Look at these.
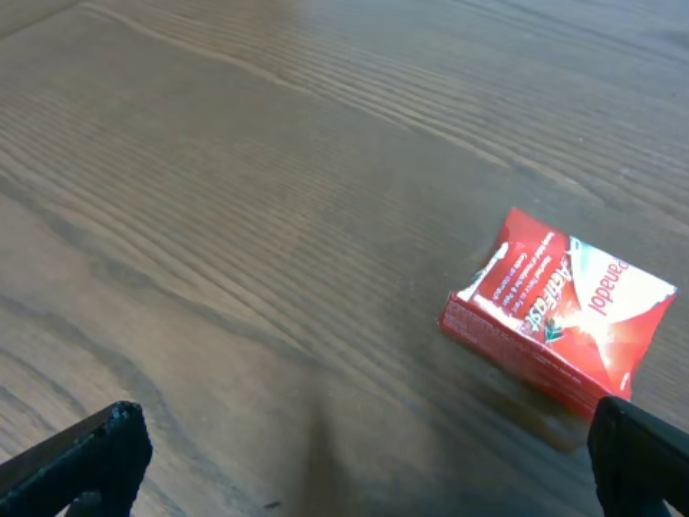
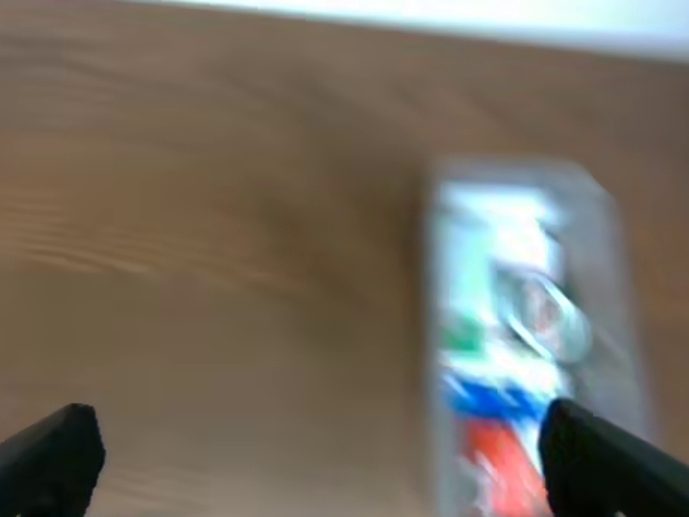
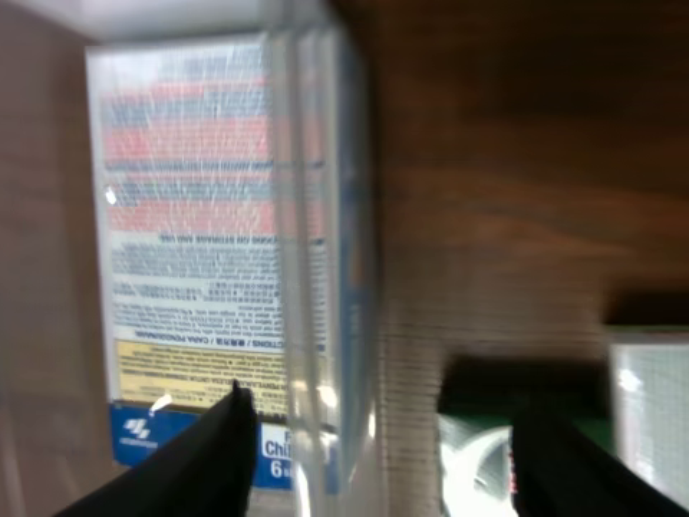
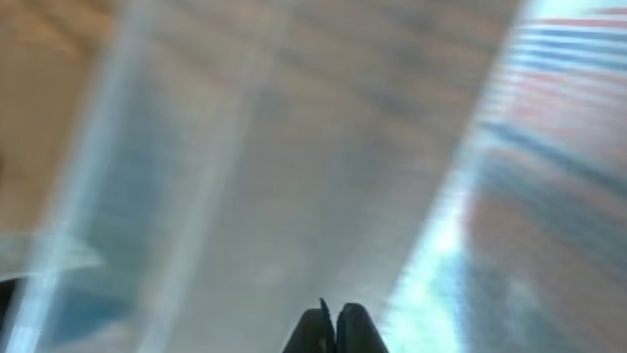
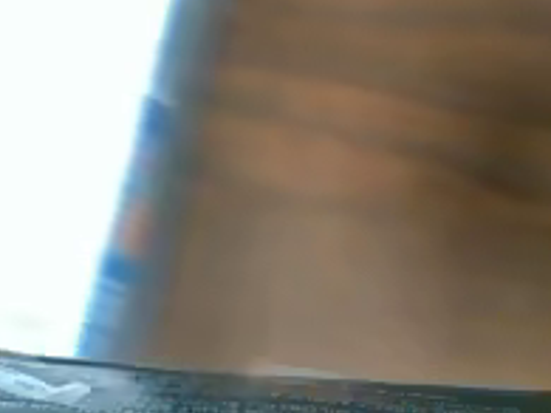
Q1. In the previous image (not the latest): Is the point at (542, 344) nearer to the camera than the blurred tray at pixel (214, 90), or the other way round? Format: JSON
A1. {"value": "point at (542, 344)"}

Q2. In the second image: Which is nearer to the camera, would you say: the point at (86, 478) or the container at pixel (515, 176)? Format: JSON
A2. {"value": "point at (86, 478)"}

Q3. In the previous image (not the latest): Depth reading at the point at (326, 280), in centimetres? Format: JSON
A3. {"value_cm": 19}

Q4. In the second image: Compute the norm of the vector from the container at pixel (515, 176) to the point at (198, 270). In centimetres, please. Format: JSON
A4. {"value_cm": 29}

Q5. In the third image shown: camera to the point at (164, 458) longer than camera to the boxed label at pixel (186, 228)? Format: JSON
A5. {"value": false}

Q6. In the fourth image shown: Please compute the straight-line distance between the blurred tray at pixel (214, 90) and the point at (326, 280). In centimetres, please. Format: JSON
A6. {"value_cm": 8}

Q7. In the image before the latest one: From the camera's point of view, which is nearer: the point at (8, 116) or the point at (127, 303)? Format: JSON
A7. {"value": "point at (127, 303)"}

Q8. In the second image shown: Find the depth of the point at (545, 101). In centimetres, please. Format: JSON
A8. {"value_cm": 56}

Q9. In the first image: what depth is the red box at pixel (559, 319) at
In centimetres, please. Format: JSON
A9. {"value_cm": 20}

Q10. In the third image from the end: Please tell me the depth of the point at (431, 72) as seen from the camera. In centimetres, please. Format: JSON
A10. {"value_cm": 18}

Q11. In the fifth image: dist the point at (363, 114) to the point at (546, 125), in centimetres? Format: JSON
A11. {"value_cm": 5}

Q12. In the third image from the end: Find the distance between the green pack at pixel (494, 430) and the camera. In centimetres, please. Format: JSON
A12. {"value_cm": 16}

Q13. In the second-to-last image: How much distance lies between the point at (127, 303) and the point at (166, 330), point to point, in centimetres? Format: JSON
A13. {"value_cm": 2}

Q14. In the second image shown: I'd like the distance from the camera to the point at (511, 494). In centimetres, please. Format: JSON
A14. {"value_cm": 37}

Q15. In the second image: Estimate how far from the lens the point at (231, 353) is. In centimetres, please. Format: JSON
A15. {"value_cm": 41}

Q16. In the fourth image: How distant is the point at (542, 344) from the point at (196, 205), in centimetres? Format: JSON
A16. {"value_cm": 12}

